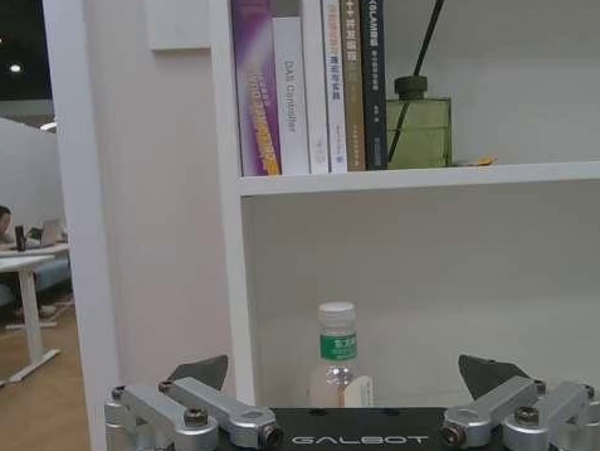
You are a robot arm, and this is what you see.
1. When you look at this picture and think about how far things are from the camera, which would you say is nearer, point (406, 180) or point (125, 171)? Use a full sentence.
For point (406, 180) versus point (125, 171), closer to the camera is point (406, 180).
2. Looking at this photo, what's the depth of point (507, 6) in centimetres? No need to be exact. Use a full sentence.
Point (507, 6) has a depth from the camera of 74 cm.
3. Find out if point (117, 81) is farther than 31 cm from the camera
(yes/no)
Yes
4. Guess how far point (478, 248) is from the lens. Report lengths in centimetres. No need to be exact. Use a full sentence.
Point (478, 248) appears at a camera distance of 76 cm.
